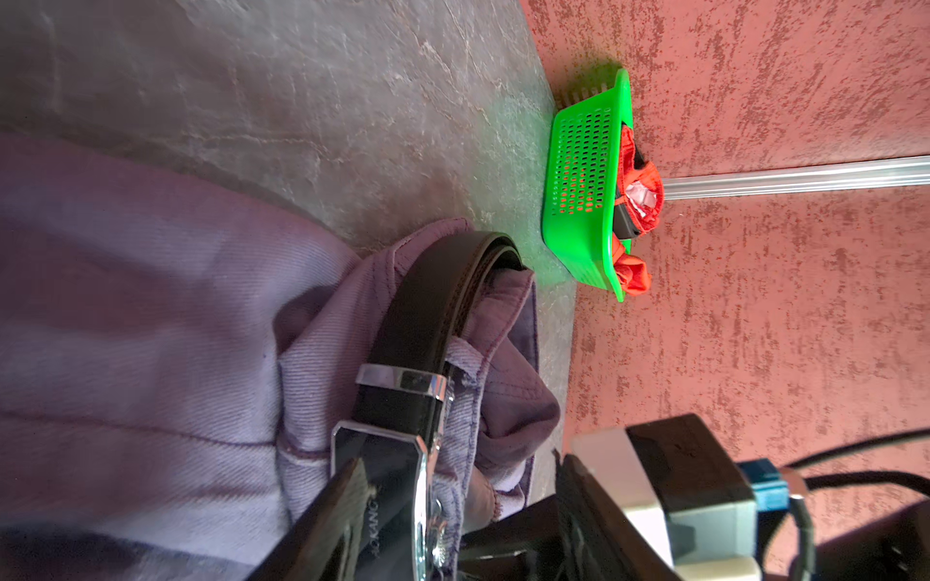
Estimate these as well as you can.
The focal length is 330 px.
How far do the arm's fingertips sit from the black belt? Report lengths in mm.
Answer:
approx. 40 millimeters
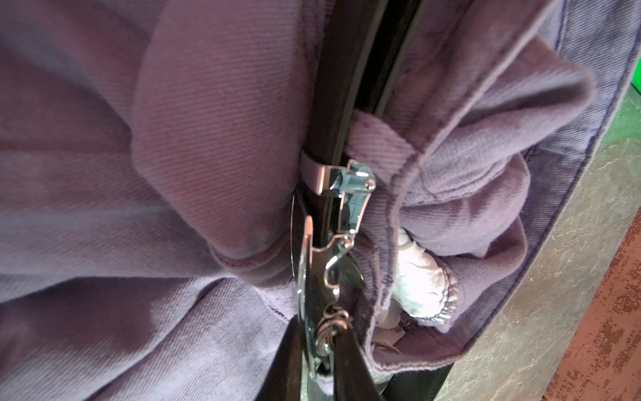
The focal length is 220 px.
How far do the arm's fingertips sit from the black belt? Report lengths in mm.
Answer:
approx. 17 millimeters
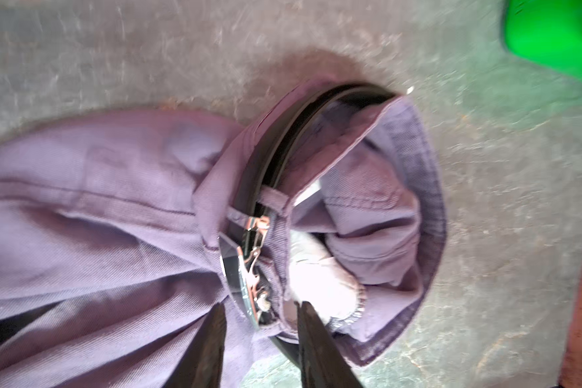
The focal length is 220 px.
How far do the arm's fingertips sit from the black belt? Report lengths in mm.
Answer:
approx. 64 millimeters
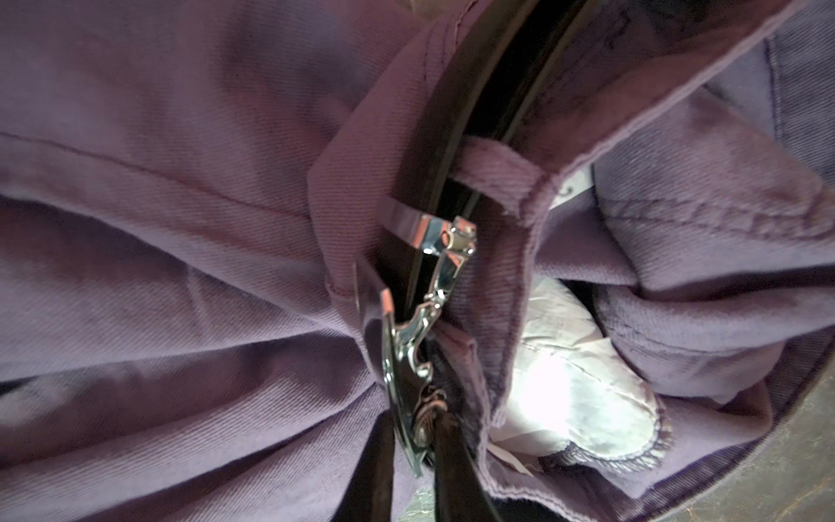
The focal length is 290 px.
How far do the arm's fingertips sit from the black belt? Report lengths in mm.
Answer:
approx. 68 millimeters
